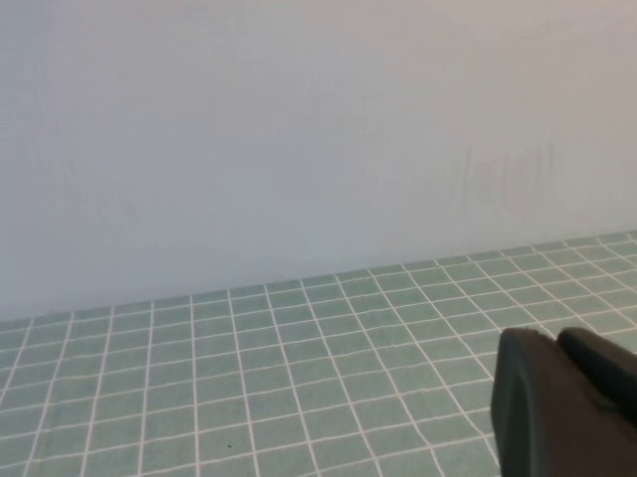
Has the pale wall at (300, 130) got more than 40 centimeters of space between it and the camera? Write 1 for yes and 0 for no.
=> 1
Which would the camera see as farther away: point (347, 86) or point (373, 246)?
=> point (373, 246)
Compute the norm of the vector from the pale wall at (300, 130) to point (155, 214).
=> 20.8 centimeters
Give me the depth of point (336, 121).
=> 74.8 centimeters
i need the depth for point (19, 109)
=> 66.2 centimeters
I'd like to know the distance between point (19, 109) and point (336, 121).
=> 36.0 centimeters
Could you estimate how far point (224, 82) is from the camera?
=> 69.4 centimeters
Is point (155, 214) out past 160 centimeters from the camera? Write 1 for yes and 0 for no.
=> 0
